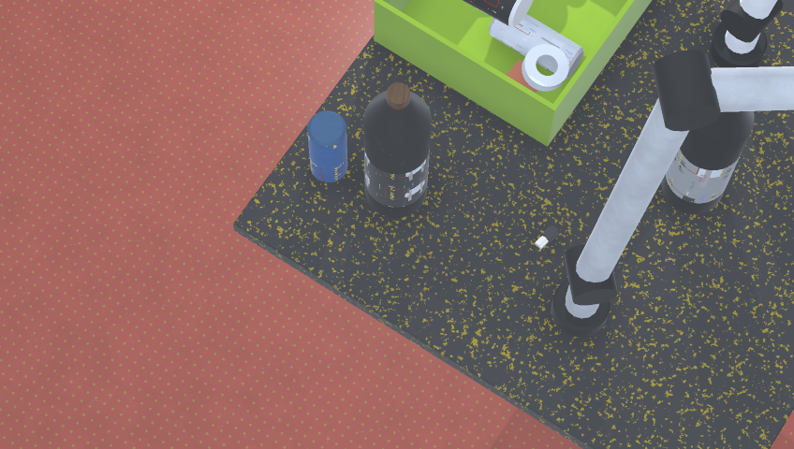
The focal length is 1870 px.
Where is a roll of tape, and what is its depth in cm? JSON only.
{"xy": [550, 56], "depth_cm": 264.7}
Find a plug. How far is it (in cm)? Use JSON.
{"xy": [547, 237], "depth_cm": 260.4}
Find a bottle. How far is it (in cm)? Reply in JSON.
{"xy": [396, 152], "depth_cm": 241.7}
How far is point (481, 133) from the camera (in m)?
2.68
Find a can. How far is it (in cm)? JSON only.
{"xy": [328, 146], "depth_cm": 252.6}
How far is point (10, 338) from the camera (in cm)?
334.8
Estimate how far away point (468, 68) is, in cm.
261.6
